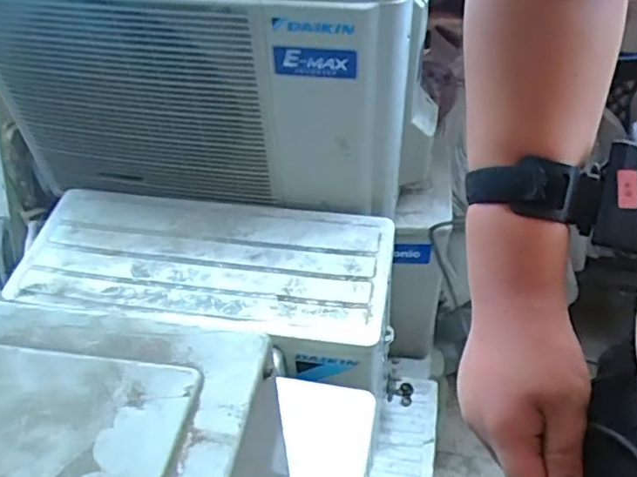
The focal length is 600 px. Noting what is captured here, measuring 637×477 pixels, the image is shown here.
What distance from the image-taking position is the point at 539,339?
0.367m

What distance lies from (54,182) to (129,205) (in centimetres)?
20.1

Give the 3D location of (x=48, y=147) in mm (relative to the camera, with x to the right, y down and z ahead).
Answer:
(-512, -173, 1146)

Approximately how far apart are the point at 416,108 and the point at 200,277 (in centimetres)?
48.5

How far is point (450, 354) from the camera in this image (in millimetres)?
1937

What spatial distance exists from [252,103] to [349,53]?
204 millimetres

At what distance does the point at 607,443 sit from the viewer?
35.4 centimetres

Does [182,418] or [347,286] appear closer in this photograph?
[182,418]

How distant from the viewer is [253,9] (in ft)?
2.826

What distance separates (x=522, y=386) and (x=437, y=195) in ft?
3.233

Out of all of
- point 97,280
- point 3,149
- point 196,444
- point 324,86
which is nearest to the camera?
point 196,444

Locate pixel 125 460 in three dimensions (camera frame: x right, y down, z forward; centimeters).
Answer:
(-10.9, 12.7, 34.3)

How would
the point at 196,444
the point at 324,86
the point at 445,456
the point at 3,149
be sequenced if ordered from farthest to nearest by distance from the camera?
1. the point at 445,456
2. the point at 3,149
3. the point at 324,86
4. the point at 196,444

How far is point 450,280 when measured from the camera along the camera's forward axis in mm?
1496

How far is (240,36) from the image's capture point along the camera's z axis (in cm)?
90.7

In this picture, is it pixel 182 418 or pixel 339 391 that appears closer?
pixel 182 418

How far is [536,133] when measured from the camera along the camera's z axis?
0.366 metres

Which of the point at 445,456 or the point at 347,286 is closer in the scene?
the point at 347,286

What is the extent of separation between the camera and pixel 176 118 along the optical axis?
1086mm

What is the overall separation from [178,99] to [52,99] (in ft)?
0.760

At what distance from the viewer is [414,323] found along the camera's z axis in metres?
1.471

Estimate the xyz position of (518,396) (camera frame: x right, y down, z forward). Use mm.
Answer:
(120, 94, 359)

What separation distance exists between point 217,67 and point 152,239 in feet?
1.132
